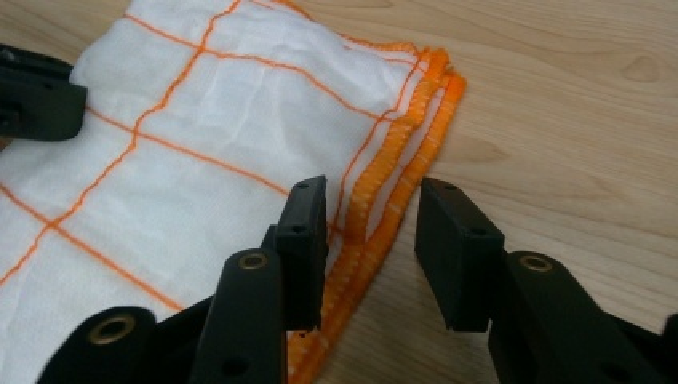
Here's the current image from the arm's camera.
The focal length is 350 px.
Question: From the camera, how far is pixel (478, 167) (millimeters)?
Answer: 121

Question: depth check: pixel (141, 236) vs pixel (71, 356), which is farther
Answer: pixel (141, 236)

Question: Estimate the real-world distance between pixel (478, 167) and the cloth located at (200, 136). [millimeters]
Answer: 104

